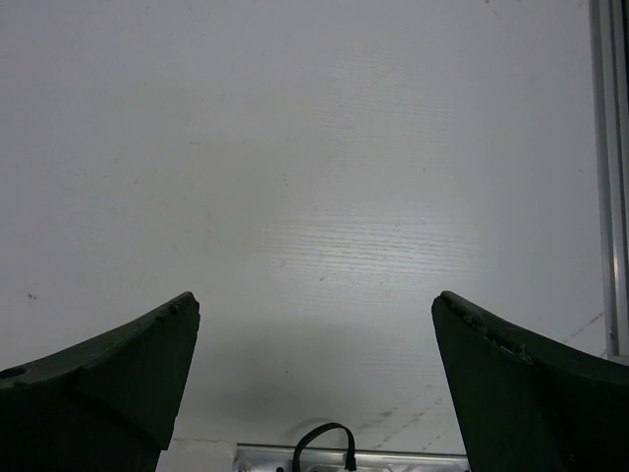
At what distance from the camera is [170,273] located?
0.355m

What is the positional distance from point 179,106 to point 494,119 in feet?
1.020

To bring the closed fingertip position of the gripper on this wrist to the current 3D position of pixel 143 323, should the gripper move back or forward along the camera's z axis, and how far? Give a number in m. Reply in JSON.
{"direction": "back", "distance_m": 0.039}

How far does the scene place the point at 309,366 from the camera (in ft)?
1.132

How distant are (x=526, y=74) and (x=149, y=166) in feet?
1.265

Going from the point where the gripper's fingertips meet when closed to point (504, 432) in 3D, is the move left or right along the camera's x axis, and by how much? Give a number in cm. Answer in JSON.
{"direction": "right", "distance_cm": 4.8}

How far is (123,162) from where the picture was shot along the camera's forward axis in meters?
0.368

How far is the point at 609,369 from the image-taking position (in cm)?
7.3

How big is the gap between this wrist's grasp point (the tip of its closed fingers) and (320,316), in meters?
0.206

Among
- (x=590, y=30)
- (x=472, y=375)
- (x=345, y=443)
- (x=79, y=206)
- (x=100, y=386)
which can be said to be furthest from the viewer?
(x=590, y=30)

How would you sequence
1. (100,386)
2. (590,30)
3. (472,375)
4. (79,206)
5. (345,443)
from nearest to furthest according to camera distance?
(100,386) < (472,375) < (345,443) < (79,206) < (590,30)

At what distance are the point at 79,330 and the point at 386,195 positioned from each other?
30.7 centimetres

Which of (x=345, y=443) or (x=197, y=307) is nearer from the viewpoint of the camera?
(x=197, y=307)

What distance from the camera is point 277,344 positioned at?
347 millimetres

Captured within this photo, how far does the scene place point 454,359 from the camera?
124mm

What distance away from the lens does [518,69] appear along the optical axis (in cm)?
38.5

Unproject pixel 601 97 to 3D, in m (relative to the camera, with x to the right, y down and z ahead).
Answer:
(0.298, -0.151, 0.388)

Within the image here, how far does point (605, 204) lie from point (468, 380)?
0.363 metres

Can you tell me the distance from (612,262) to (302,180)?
0.309 meters

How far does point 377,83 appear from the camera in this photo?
38.0 cm

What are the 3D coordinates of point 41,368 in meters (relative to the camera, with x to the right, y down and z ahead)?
(-0.056, 0.025, 0.080)

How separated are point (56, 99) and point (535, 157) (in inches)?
18.60

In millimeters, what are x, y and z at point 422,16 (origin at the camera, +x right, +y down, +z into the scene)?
(112, -235, 390)

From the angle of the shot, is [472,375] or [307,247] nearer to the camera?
[472,375]

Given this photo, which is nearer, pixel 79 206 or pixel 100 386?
pixel 100 386

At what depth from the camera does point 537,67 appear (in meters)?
0.385

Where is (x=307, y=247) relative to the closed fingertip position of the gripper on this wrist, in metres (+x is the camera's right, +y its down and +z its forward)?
(-0.004, -0.020, 0.209)
